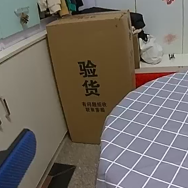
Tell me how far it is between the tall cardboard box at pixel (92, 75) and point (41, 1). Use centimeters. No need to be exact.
56 centimeters
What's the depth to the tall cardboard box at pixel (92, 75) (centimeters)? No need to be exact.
117 centimeters
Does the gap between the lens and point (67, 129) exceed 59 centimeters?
yes
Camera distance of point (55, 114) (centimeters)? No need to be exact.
128 centimeters
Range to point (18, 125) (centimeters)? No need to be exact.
91 centimeters
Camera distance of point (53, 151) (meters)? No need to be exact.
1.24 meters
